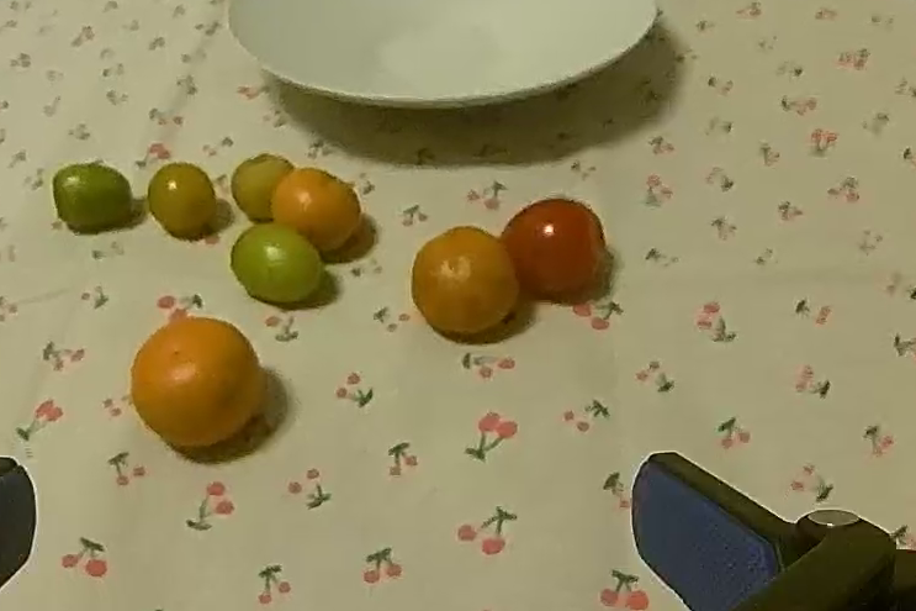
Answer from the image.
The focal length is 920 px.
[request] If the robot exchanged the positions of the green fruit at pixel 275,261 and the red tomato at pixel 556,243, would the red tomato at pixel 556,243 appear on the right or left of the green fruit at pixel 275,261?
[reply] Left
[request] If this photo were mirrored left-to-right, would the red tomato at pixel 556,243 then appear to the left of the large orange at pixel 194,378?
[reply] Yes
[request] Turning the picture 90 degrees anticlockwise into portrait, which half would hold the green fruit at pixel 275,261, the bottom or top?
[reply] Bottom
